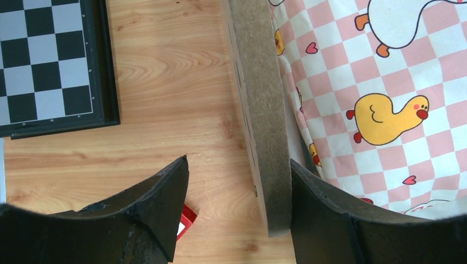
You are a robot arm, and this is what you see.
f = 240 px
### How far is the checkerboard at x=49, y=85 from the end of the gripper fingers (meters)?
~0.294 m

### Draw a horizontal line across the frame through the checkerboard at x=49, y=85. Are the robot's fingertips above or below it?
below

